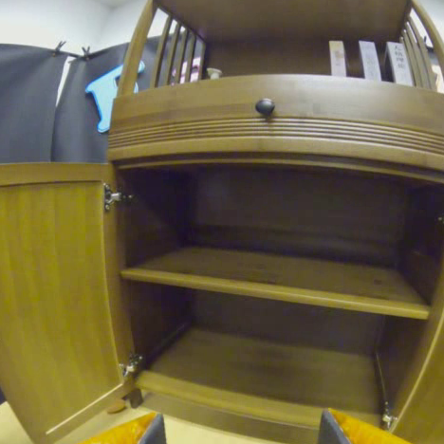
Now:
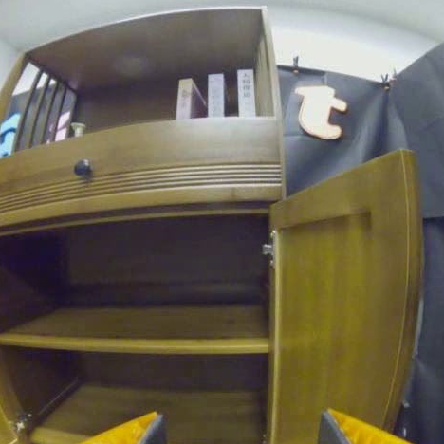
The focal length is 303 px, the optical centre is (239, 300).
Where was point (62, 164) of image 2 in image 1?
[230, 101]
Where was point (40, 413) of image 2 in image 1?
[149, 356]
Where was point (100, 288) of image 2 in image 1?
[233, 234]
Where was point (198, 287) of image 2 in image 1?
[336, 245]
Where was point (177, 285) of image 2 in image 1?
[316, 240]
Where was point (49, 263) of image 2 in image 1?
[182, 203]
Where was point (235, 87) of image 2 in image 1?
[387, 57]
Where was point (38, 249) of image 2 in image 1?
[173, 188]
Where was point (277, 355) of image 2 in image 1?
[442, 323]
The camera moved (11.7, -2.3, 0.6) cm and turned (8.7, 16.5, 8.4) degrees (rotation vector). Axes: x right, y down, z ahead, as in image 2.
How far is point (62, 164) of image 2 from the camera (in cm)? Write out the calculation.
Same point in image 1: (230, 101)
Lens distortion: too large to triangulate
Estimated depth ≈ 36.6 cm
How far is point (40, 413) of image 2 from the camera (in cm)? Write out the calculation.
Same point in image 1: (149, 356)
Lens distortion: too large to triangulate
Estimated depth ≈ 58.1 cm
